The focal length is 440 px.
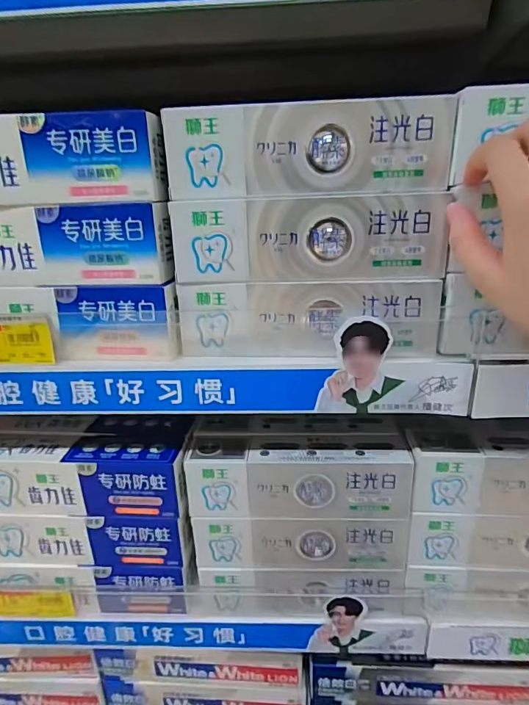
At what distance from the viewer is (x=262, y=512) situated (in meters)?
0.374

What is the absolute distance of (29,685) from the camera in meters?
0.503

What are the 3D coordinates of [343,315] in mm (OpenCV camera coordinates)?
(56, -26, 310)

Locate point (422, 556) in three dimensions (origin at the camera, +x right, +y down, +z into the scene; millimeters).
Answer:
(138, 178, 383)

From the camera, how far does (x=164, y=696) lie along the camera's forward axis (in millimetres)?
498

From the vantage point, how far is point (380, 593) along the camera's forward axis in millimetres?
396

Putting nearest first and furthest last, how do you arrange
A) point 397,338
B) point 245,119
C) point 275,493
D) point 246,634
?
point 245,119 → point 397,338 → point 275,493 → point 246,634

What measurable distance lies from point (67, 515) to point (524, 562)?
400 mm

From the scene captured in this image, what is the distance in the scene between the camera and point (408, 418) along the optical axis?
41.1 cm

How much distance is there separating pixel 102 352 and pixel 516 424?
0.347 meters

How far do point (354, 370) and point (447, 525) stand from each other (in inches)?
6.74

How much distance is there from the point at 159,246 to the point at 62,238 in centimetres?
6.8

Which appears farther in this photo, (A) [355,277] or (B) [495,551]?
(B) [495,551]

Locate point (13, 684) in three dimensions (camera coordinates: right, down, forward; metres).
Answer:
(-0.287, 0.380, 0.501)

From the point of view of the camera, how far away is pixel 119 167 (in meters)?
0.292

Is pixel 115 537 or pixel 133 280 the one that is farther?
pixel 115 537

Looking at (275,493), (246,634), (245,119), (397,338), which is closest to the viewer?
(245,119)

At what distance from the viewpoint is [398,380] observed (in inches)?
12.25

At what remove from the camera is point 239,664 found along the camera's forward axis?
475 millimetres

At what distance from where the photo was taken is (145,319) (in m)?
0.317

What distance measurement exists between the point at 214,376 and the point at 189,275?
75mm

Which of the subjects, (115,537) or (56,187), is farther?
(115,537)

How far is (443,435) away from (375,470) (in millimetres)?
71
